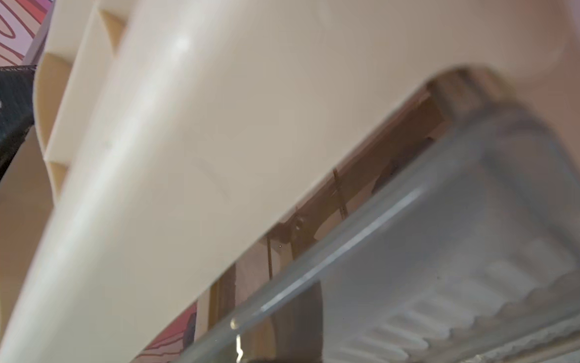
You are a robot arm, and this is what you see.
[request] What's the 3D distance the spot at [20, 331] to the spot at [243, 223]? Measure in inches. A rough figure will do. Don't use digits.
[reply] three inches
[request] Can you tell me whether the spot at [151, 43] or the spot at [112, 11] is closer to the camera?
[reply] the spot at [151, 43]
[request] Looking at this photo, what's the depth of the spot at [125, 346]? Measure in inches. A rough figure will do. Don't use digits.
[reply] three inches
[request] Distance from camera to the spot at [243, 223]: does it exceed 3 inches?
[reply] no
